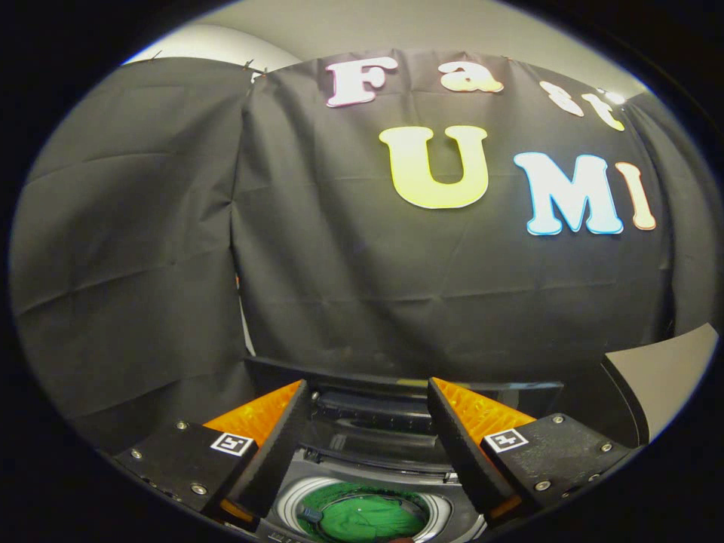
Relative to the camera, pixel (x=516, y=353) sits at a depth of 24.0 in.
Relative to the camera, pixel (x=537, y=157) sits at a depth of 21.0 in.
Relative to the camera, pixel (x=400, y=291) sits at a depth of 26.1 in.
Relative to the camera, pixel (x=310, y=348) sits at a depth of 26.8 in.
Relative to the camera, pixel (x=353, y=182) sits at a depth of 26.1 in.
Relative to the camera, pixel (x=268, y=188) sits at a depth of 25.7 in.
